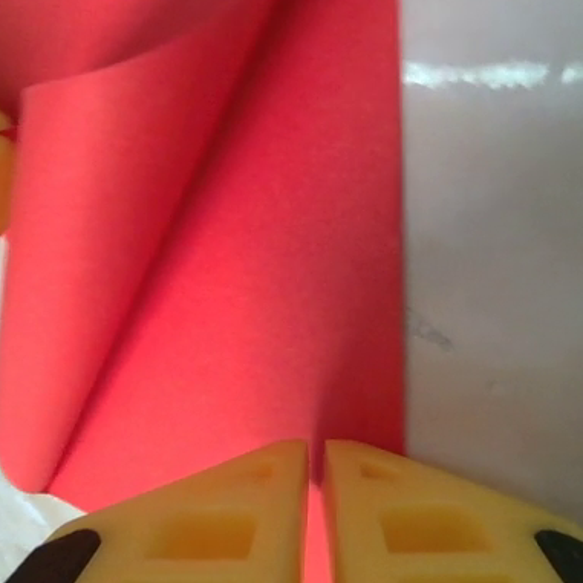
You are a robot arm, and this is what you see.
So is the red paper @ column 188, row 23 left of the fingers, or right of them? left
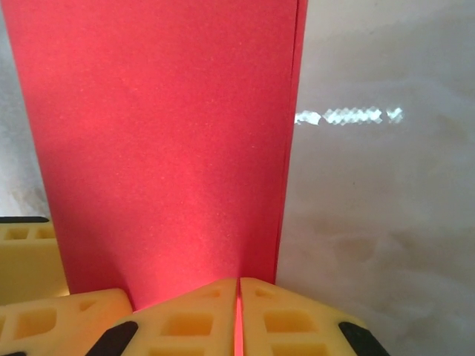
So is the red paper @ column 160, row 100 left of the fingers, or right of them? left
